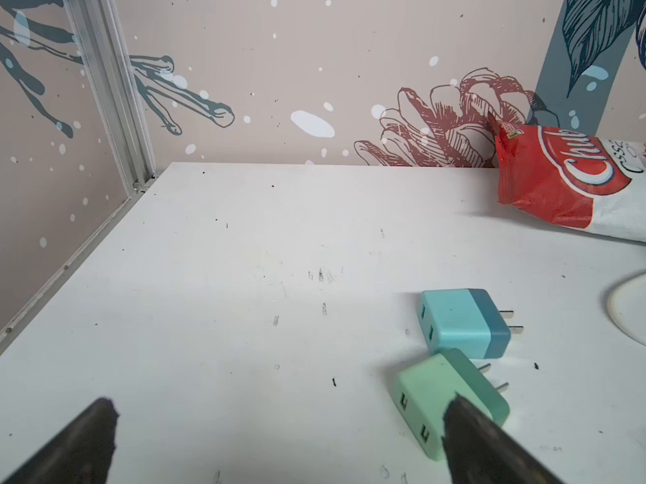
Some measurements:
**In the camera image, which side of the green adapter, right or left, is the one farther from the gripper?**
right

**Suppose a sheet of paper hides the photo's right half. Would most of the green adapter be hidden?**
yes

